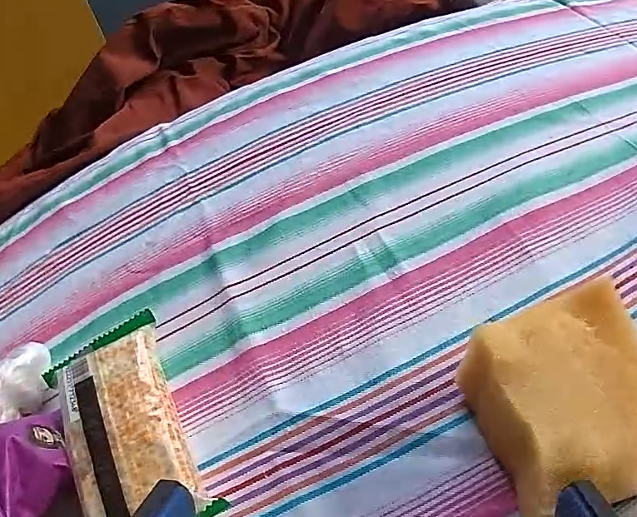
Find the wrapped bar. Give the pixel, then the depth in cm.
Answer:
[127,425], 18.4 cm

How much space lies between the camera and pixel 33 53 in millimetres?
693

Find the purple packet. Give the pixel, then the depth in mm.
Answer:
(13, 463), 165 mm

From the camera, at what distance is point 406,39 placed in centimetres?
35.9

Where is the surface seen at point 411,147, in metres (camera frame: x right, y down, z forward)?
(0.050, -0.062, 0.275)

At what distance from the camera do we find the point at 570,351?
14.4 centimetres

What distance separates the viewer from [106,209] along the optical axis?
1.021 feet

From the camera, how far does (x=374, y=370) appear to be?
0.195 m

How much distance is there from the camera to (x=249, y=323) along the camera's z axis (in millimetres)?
225

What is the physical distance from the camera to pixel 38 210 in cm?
33.8

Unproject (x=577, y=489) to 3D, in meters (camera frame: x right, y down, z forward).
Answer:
(0.056, 0.049, 0.092)

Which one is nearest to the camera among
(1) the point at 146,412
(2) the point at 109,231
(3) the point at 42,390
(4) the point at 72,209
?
(1) the point at 146,412

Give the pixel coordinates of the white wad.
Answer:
(2, 387)

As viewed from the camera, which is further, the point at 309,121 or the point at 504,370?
the point at 309,121

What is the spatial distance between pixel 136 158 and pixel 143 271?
11.3 centimetres

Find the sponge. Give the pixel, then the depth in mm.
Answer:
(571, 396), 133 mm

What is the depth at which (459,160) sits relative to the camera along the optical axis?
26.0 cm

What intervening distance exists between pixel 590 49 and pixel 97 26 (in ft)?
2.340

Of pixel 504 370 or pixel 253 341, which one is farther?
pixel 253 341

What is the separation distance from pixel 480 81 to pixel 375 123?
0.254ft

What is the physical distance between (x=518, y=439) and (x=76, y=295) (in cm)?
24.0
